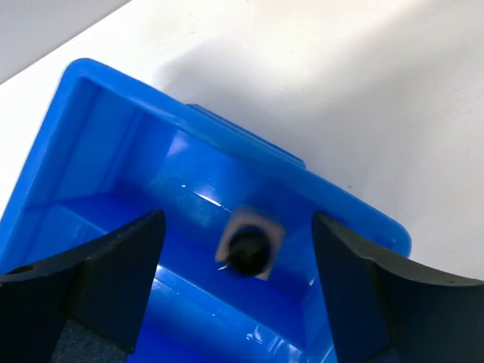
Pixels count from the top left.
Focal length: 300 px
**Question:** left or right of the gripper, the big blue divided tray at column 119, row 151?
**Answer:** left

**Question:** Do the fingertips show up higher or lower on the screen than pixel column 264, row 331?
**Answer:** higher

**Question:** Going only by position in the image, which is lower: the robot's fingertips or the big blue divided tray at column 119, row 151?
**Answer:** the robot's fingertips

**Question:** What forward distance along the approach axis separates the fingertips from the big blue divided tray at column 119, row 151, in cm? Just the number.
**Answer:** 7.9

